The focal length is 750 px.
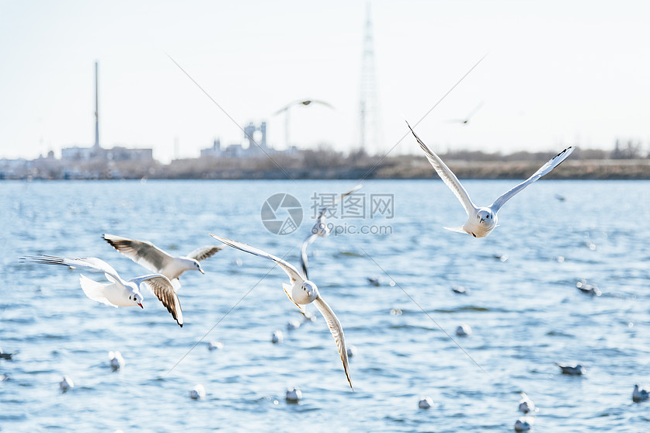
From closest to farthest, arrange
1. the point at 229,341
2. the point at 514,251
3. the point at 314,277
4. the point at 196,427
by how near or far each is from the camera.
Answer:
the point at 196,427 < the point at 229,341 < the point at 314,277 < the point at 514,251

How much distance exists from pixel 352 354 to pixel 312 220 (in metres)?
55.4

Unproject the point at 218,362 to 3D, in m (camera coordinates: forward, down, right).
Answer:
(22.27, 4.36, -3.17)

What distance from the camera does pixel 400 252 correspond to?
166 ft

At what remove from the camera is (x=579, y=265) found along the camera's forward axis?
1747 inches

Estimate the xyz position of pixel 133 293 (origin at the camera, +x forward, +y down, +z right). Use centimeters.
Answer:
(1000, 103, -256)

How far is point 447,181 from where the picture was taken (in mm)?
11369

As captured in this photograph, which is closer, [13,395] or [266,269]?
[13,395]

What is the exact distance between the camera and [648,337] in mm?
25404

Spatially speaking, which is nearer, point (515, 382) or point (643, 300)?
point (515, 382)

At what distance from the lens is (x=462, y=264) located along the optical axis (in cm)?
4486

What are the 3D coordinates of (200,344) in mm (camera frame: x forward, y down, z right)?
(24490, 4187, -4072)

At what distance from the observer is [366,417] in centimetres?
1810

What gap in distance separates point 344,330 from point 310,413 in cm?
789

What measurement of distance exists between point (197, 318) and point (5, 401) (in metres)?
9.97

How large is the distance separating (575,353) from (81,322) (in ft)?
57.0

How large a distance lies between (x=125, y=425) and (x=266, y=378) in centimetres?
439

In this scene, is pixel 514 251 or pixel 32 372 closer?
pixel 32 372

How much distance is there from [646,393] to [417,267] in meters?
24.9

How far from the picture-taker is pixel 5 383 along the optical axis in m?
20.1

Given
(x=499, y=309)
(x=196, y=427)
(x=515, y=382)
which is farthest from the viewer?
(x=499, y=309)

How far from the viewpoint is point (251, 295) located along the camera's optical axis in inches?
1309

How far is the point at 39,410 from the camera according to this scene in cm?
1828
